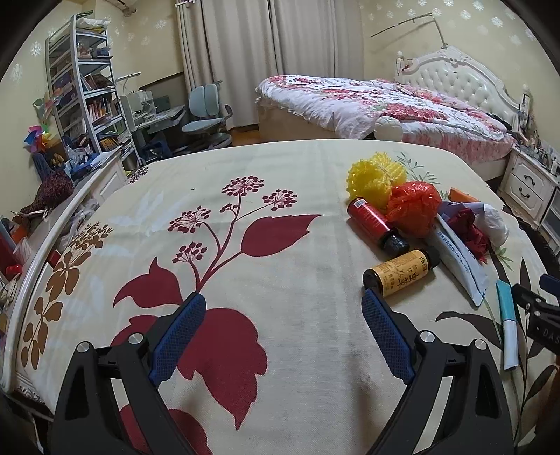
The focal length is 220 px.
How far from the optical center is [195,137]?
7.629 feet

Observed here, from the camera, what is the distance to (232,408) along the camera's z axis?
9.7cm

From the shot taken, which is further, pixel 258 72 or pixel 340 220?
pixel 258 72

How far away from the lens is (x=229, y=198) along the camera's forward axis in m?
0.26

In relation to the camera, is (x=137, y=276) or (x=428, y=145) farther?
(x=428, y=145)

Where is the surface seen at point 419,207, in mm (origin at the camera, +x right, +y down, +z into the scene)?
(112, -23, 148)

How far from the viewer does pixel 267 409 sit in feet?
0.32

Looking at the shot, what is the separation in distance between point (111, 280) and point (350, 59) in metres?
3.54

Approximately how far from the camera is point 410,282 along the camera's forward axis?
0.449 ft

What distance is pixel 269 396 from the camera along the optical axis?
4.07 inches

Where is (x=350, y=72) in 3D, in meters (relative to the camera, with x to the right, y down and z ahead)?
(1.017, -2.393, 2.371)

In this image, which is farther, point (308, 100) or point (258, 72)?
point (258, 72)

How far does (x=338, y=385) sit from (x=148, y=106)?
2856mm

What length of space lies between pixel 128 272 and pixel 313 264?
0.625ft

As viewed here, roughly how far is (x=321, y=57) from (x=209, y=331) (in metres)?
3.26

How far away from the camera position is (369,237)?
0.19 metres

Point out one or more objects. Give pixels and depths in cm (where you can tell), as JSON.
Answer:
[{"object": "orange bag", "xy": [415, 207], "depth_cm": 14.9}, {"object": "yellow bottle", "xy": [399, 273], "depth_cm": 13.3}, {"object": "bed", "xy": [385, 102]}, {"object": "yellow mesh ball", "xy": [375, 175]}, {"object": "bookshelf", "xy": [84, 88]}, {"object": "white rail", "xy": [42, 252]}]

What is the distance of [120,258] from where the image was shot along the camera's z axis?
0.661 feet
